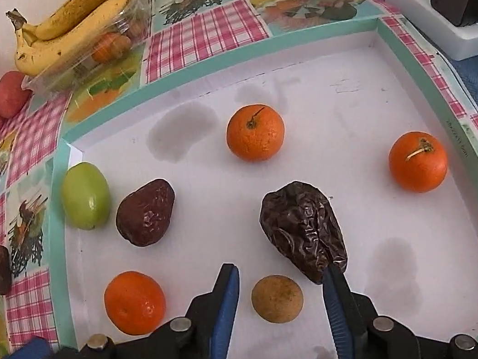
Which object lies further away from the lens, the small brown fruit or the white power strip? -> The white power strip
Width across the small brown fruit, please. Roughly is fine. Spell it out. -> One inch
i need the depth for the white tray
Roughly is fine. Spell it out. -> Seven inches
